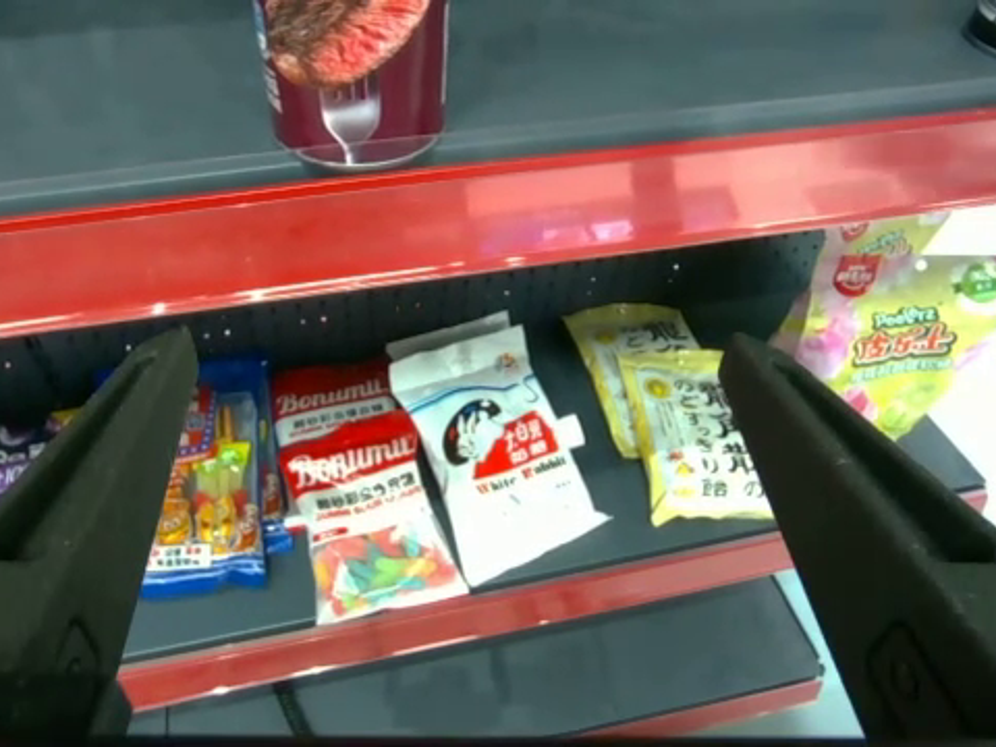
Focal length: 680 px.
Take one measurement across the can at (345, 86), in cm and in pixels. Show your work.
True size ~ 6.0 cm
Opposite edges: (266, 86), (445, 86)
Apparent size = 445 - 266 = 179 px
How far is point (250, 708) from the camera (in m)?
0.893
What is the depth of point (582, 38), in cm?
30.4
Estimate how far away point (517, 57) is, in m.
0.291
